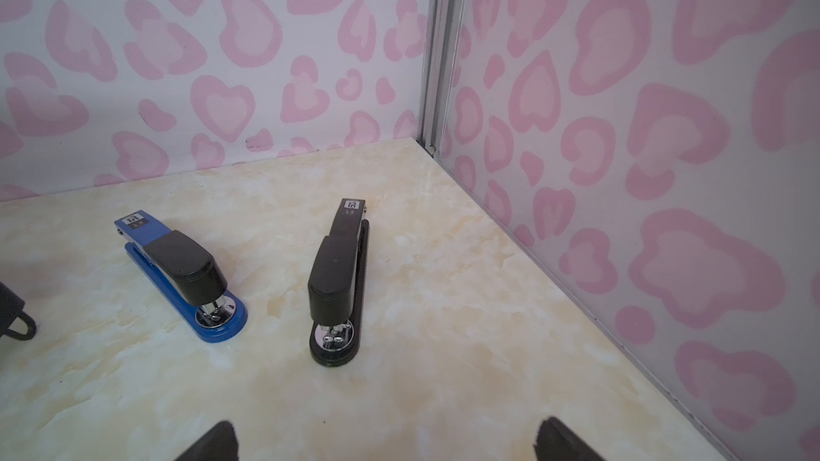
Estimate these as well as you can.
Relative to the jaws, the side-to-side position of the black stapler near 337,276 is 2.7 cm to the left.
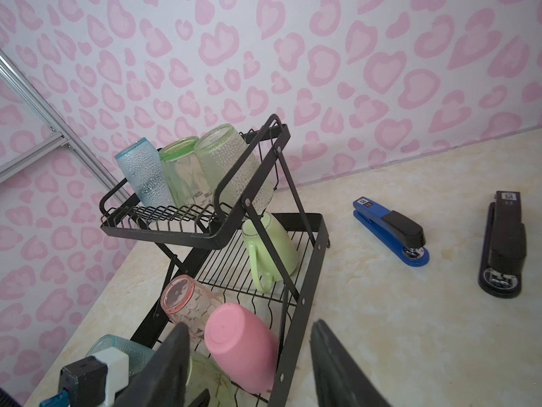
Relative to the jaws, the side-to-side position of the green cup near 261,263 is 2.8 cm to the right.
